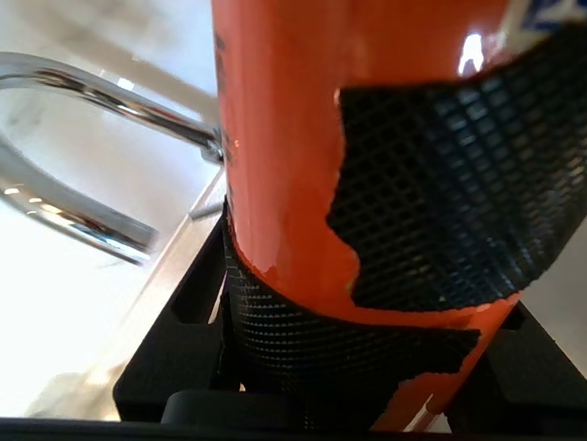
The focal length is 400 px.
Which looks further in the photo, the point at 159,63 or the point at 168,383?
the point at 159,63

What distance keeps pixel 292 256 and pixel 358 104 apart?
2.6 centimetres

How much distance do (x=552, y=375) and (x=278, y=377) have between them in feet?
0.175

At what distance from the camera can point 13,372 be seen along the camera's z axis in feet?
1.897

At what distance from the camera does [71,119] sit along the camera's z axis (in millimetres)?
411

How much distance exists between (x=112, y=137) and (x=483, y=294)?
1.491ft

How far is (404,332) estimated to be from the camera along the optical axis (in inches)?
2.65

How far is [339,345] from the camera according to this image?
0.070m

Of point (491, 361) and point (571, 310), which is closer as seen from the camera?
point (491, 361)

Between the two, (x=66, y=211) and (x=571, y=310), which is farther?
(x=571, y=310)

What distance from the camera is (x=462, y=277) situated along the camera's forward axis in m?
0.060

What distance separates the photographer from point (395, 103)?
0.046 m

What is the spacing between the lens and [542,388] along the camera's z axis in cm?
7.3

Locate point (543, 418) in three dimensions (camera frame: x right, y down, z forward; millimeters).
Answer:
(46, 36, 71)

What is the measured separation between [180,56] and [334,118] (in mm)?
415

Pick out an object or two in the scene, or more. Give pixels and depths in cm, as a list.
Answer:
- orange bottle (298, 153): 5.2 cm

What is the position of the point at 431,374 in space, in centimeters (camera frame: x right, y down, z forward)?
(2.6, 2.9, 7.4)

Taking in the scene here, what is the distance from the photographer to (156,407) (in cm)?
7.1
